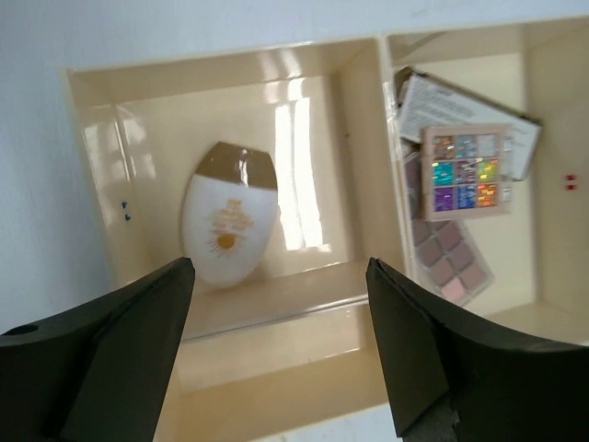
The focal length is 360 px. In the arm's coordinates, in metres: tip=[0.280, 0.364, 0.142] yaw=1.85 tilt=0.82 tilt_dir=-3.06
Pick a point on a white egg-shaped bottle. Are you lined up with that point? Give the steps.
White egg-shaped bottle: at (232, 195)
Where the gripper would land, going straight down: (256, 238)
Error right in the image ≈ -0.015 m
Error up in the image ≈ 0.029 m
Image right, in the arm's axes = (cos(yaw), sin(yaw)) = (cos(1.85), sin(1.85)) = (-0.276, 0.961)
Image up, in the arm's axes = (-sin(yaw), cos(yaw)) = (-0.961, -0.276)
Move = error right * image right + error up * image up = -0.015 * (-0.276, 0.961) + 0.029 * (-0.961, -0.276) = (-0.024, -0.022) m
Target = tip + move = (0.280, 0.364) + (-0.024, -0.022) = (0.256, 0.342) m
Distance to move = sqrt((-0.024)^2 + (-0.022)^2) = 0.033 m
Lined up (within 0.02 m)? 0.033 >= 0.02, so no
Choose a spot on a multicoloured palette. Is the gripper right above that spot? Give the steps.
Multicoloured palette: at (465, 184)
Where the gripper would land, going straight down: (256, 238)
Error right in the image ≈ 0.161 m
Error up in the image ≈ 0.038 m
Image right, in the arm's axes = (cos(yaw), sin(yaw)) = (cos(1.85), sin(1.85)) = (-0.276, 0.961)
Image up, in the arm's axes = (-sin(yaw), cos(yaw)) = (-0.961, -0.276)
Move = error right * image right + error up * image up = 0.161 * (-0.276, 0.961) + 0.038 * (-0.961, -0.276) = (-0.081, 0.144) m
Target = tip + move = (0.280, 0.364) + (-0.081, 0.144) = (0.199, 0.508) m
Distance to move = sqrt((-0.081)^2 + 0.144^2) = 0.165 m
Lined up (within 0.02 m)? 0.165 >= 0.02, so no
